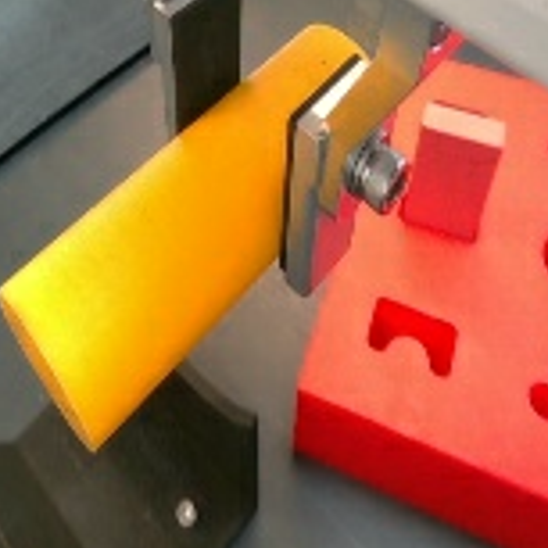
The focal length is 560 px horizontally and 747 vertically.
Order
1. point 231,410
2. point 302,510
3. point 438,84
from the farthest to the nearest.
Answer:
1. point 438,84
2. point 302,510
3. point 231,410

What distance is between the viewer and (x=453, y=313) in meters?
0.30

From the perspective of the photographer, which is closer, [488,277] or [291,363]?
[488,277]

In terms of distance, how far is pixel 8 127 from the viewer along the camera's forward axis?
1.379ft

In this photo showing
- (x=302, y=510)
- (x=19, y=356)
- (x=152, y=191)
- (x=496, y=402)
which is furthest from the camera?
(x=19, y=356)

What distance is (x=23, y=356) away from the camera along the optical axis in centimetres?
33.7

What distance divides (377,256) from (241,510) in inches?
5.03

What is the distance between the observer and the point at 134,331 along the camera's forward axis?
123mm

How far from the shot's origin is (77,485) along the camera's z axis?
290 mm

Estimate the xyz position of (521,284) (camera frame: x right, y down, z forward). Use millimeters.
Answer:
(131, 5, 308)

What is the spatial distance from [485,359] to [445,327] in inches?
0.91

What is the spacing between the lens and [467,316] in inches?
11.67

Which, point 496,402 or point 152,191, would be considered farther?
point 496,402

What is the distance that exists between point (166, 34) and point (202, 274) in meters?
0.05

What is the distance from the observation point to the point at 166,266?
0.13 meters

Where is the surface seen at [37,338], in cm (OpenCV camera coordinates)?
(-5.0, 1.0, 11.4)

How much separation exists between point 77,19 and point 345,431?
1.123 ft

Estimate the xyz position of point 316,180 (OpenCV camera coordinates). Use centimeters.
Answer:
(0.9, -1.5, 12.6)

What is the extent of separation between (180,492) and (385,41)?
224 mm

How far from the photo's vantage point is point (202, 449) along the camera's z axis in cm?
29.6

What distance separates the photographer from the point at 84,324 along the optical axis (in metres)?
0.12

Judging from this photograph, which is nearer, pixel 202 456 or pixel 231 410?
pixel 231 410

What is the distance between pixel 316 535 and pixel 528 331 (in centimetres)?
13.3
